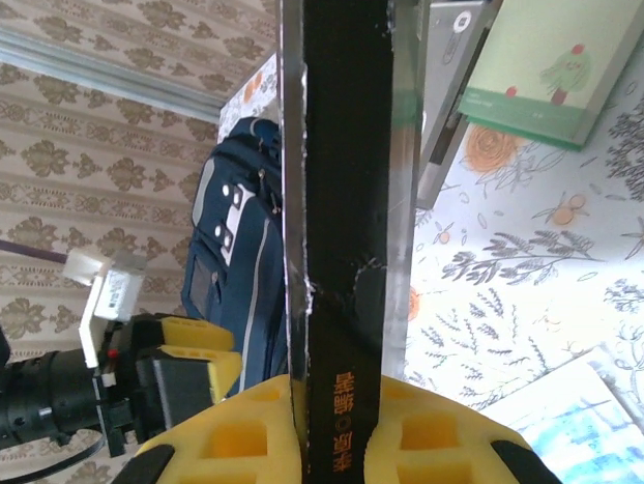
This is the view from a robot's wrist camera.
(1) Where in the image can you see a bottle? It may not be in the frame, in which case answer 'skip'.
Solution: skip
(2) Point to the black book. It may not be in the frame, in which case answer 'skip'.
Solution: (344, 200)
